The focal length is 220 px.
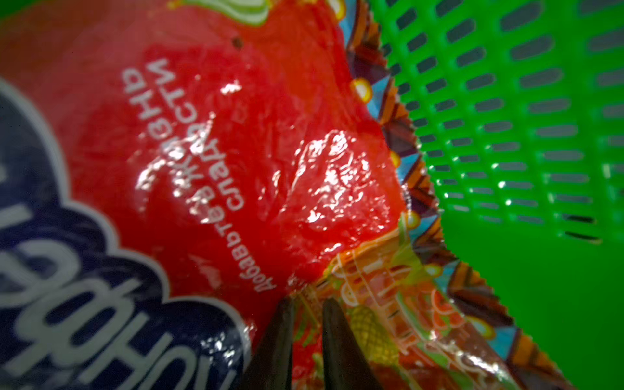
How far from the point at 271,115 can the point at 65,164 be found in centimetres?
5.2

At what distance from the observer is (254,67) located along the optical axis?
0.063 meters

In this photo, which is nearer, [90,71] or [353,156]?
[90,71]

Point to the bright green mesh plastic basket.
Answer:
[506, 134]

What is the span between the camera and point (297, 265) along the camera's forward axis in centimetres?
9.0

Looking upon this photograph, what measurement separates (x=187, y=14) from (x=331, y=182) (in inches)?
2.47

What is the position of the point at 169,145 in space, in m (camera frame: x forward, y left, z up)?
(0.060, 0.038, 0.011)

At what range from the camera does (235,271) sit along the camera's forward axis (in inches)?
3.11

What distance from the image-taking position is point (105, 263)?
61mm

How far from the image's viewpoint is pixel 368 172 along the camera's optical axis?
0.283ft

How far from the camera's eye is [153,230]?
6.6cm

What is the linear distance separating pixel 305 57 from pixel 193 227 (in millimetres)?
61

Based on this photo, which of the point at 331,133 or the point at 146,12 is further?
the point at 331,133

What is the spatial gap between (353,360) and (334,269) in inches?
1.43

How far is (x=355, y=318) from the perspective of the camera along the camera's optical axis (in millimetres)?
86

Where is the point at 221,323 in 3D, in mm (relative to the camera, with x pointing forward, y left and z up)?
(78, 31, -45)

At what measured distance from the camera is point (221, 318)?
0.257ft

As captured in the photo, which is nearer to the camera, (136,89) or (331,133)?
(136,89)
